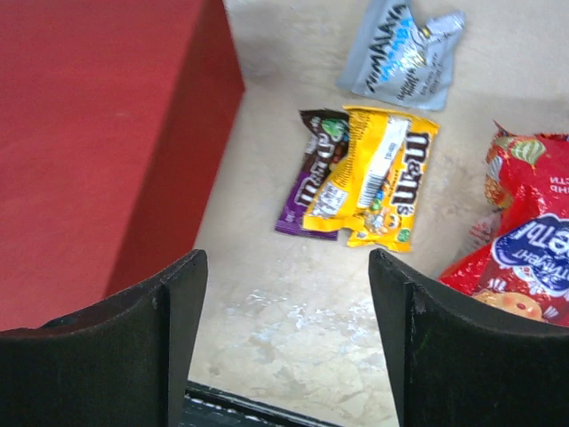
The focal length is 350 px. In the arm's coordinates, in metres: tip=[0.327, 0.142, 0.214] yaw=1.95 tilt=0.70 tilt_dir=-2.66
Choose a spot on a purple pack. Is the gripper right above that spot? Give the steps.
Purple pack: at (307, 174)
Going straight down, the gripper lands at: (307, 197)
Error right in the image ~ -0.001 m
Error up in the image ~ 0.020 m
Image right, in the arm's axes = (cos(yaw), sin(yaw)) = (cos(1.95), sin(1.95)) = (-0.370, 0.929)
Image up, in the arm's axes = (-sin(yaw), cos(yaw)) = (-0.929, -0.370)
Move = error right * image right + error up * image up = -0.001 * (-0.370, 0.929) + 0.020 * (-0.929, -0.370) = (-0.018, -0.008) m
New position = tip + move = (0.327, 0.142) + (-0.018, -0.008) = (0.309, 0.134) m
Length of the move = sqrt((-0.018)**2 + (-0.008)**2) = 0.01970 m
Lined up (within 0.02 m)? 0.01970 < 0.02, so yes
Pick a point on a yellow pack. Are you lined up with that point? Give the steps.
Yellow pack: at (379, 178)
Going straight down, the gripper lands at: (307, 197)
Error right in the image ~ 0.063 m
Error up in the image ~ 0.019 m
Image right, in the arm's axes = (cos(yaw), sin(yaw)) = (cos(1.95), sin(1.95)) = (-0.370, 0.929)
Image up, in the arm's axes = (-sin(yaw), cos(yaw)) = (-0.929, -0.370)
Move = error right * image right + error up * image up = 0.063 * (-0.370, 0.929) + 0.019 * (-0.929, -0.370) = (-0.041, 0.051) m
New position = tip + move = (0.327, 0.142) + (-0.041, 0.051) = (0.286, 0.193) m
Length of the move = sqrt((-0.041)**2 + 0.051**2) = 0.065 m
Lined up (within 0.02 m)? 0.065 >= 0.02, so no
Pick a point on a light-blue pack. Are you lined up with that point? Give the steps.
Light-blue pack: at (400, 55)
Going straight down, the gripper lands at: (307, 197)
Error right in the image ~ 0.082 m
Error up in the image ~ 0.124 m
Image right, in the arm's axes = (cos(yaw), sin(yaw)) = (cos(1.95), sin(1.95)) = (-0.370, 0.929)
Image up, in the arm's axes = (-sin(yaw), cos(yaw)) = (-0.929, -0.370)
Move = error right * image right + error up * image up = 0.082 * (-0.370, 0.929) + 0.124 * (-0.929, -0.370) = (-0.146, 0.030) m
New position = tip + move = (0.327, 0.142) + (-0.146, 0.030) = (0.181, 0.172) m
Length of the move = sqrt((-0.146)**2 + 0.030**2) = 0.149 m
Lined up (within 0.02 m)? 0.149 >= 0.02, so no
